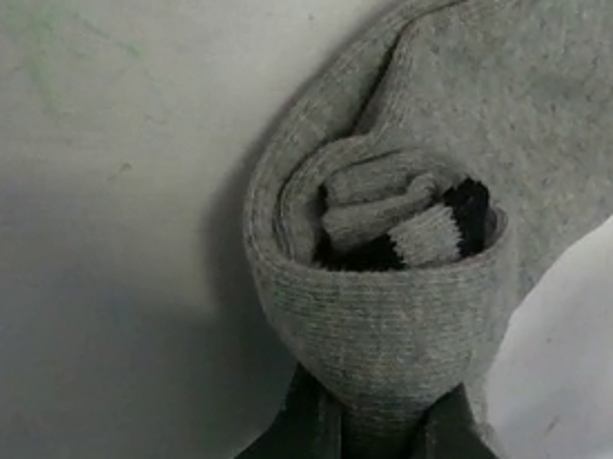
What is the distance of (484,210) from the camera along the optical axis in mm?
128

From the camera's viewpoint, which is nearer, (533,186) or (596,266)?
(533,186)

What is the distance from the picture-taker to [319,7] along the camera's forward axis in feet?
0.46

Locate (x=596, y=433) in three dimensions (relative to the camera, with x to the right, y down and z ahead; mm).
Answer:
(88, 62, 255)

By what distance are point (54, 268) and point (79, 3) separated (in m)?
0.04

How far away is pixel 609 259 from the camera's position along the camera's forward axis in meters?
0.23

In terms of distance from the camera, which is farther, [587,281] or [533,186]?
[587,281]

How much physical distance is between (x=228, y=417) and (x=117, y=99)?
0.06 metres

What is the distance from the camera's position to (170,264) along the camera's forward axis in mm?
136

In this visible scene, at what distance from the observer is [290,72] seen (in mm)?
140

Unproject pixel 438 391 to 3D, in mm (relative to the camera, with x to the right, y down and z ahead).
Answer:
(19, 23, 121)

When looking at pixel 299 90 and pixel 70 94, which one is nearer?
pixel 70 94

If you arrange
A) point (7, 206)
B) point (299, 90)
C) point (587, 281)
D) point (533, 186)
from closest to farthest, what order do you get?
1. point (7, 206)
2. point (299, 90)
3. point (533, 186)
4. point (587, 281)

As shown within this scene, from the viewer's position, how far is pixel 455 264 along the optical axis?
0.12 m

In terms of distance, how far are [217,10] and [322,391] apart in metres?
0.06

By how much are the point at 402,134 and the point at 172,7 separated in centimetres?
4.3

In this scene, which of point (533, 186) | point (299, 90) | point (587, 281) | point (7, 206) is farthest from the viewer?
point (587, 281)

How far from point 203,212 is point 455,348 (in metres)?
0.04

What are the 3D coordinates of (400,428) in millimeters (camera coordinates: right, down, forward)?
(12, 26, 111)

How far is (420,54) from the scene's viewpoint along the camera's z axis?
0.15 m

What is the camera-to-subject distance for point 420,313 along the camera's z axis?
118mm

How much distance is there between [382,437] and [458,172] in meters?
0.05

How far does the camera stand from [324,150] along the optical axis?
139 millimetres
